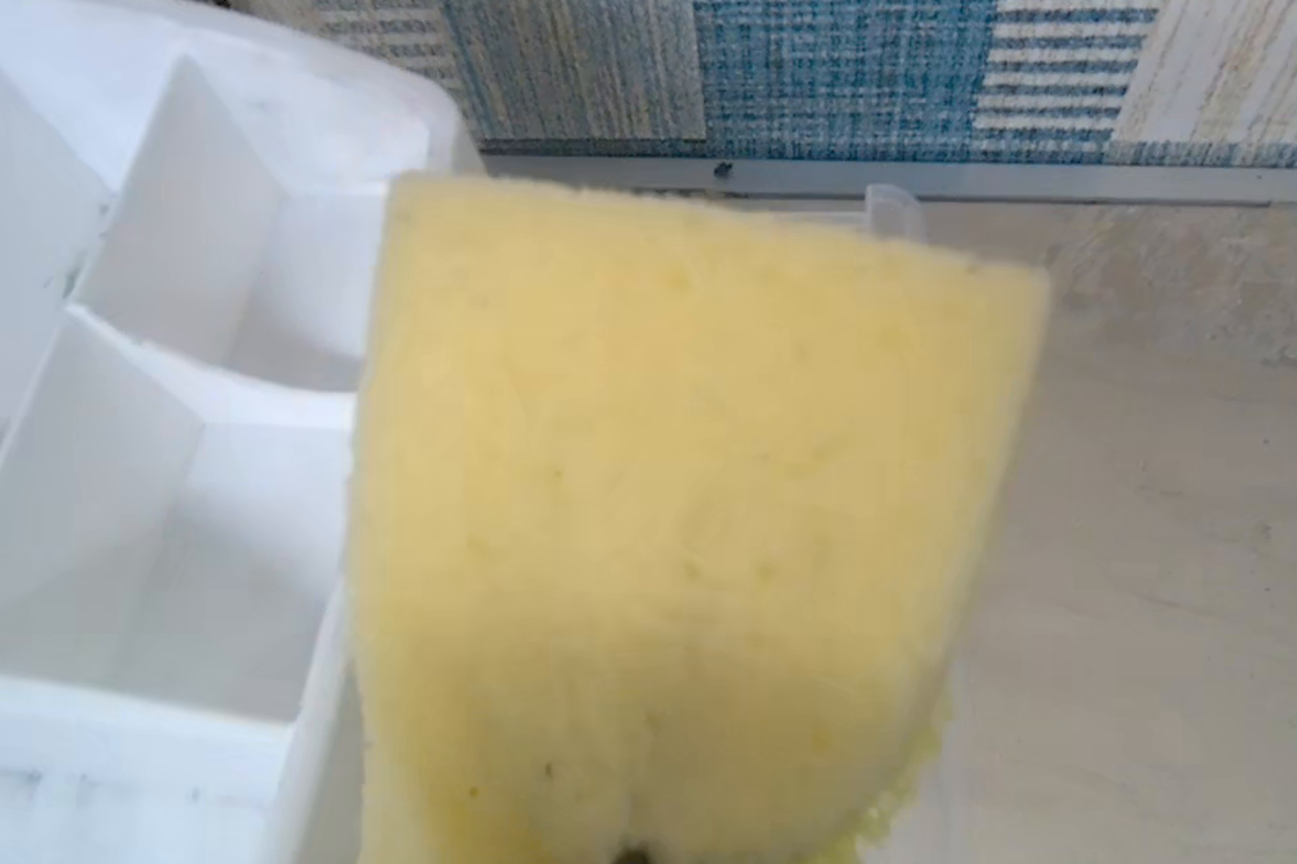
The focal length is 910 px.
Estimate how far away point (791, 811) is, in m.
0.094
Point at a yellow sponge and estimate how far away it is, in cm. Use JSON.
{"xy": [691, 465], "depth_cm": 9.8}
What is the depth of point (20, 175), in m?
0.209
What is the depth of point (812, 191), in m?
0.494
